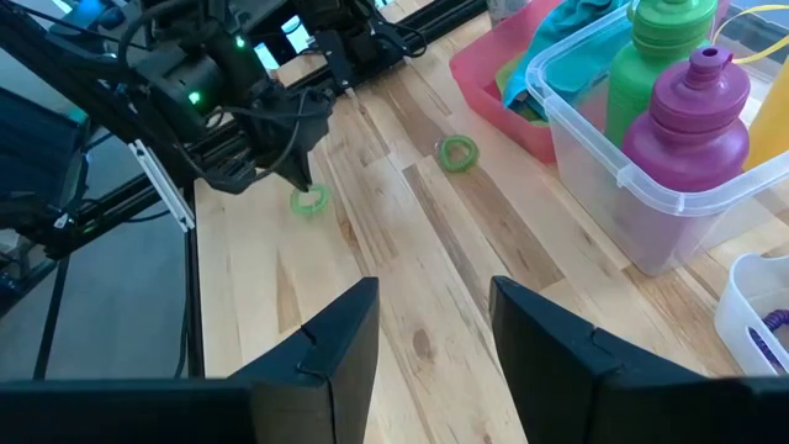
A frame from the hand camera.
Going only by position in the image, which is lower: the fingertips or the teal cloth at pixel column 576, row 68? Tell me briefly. The fingertips are lower in the image.
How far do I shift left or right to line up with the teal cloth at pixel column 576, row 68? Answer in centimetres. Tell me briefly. 14.2 centimeters to the right, approximately.
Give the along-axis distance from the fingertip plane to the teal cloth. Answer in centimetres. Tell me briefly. 28.1 centimeters from the fingertips.
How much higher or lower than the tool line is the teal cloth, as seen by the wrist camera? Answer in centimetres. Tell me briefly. Around 6.1 centimeters up, I think.
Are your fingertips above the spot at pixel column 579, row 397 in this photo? Yes.
